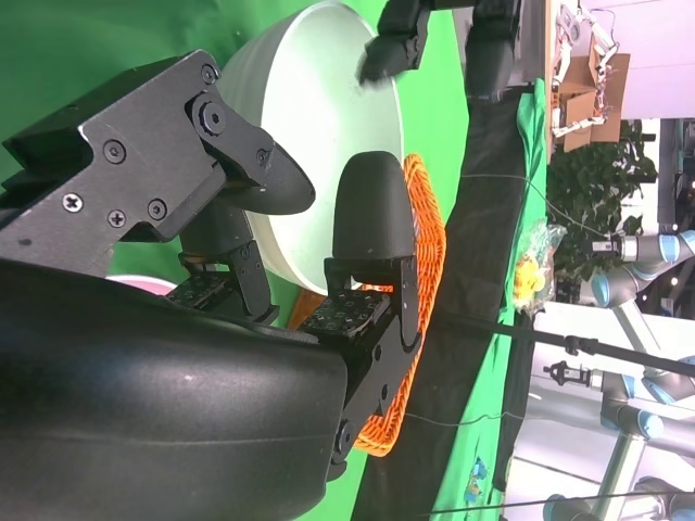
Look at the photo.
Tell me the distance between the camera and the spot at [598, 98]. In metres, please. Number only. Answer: 2.18
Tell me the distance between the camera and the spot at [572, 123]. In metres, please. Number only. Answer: 2.17
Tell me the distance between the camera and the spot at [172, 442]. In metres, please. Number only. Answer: 0.07
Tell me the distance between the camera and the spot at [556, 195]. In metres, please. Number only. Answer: 4.22
